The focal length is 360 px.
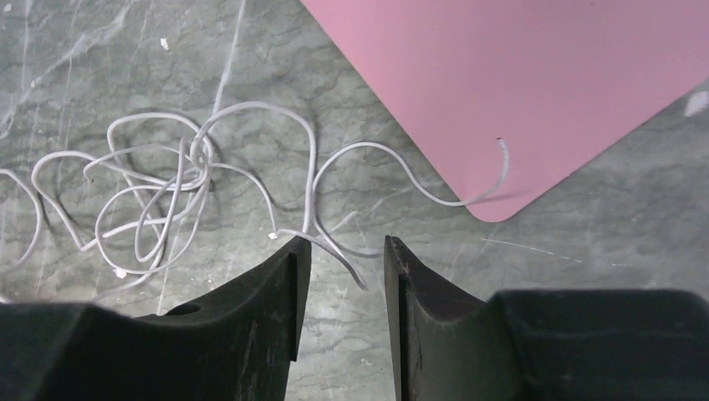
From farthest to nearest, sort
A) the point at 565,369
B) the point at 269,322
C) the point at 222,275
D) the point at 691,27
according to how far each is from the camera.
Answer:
the point at 222,275, the point at 691,27, the point at 269,322, the point at 565,369

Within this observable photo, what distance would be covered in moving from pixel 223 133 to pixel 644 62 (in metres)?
0.191

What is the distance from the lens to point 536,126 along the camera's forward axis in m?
0.160

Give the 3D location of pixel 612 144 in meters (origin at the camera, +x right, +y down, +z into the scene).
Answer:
(0.112, -0.024, 0.160)

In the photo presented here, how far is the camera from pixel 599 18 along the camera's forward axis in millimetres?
148

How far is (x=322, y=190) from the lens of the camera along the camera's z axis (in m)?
0.182

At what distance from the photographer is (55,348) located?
32mm

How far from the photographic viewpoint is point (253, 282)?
0.309ft

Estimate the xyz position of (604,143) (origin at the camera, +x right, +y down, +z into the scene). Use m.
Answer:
(0.107, -0.024, 0.158)

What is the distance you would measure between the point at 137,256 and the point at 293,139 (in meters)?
0.115

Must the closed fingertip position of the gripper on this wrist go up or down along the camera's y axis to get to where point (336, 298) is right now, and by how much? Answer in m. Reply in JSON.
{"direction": "down", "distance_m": 0.035}

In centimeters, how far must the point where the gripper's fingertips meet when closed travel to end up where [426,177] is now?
5.3

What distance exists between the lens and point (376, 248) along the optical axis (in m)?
0.186

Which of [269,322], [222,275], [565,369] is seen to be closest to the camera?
[565,369]

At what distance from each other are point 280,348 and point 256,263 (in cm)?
10.5

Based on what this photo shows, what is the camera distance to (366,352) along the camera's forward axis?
20.1cm

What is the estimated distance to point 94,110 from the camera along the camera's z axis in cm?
18.8

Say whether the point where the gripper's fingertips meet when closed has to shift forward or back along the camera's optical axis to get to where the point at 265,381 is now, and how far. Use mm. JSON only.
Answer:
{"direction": "back", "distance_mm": 66}

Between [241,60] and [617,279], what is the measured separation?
0.209 meters

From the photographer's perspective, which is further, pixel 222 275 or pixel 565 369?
pixel 222 275

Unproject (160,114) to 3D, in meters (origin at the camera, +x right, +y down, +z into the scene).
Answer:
(-0.102, -0.043, 0.183)

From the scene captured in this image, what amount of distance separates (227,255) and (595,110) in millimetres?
192

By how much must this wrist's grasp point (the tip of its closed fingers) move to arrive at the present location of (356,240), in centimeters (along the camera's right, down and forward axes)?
(0.3, 0.2, 3.7)

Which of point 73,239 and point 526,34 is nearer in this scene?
point 526,34

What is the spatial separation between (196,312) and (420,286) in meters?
0.050

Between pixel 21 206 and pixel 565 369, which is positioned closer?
pixel 565 369

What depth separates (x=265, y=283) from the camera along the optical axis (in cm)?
9.2
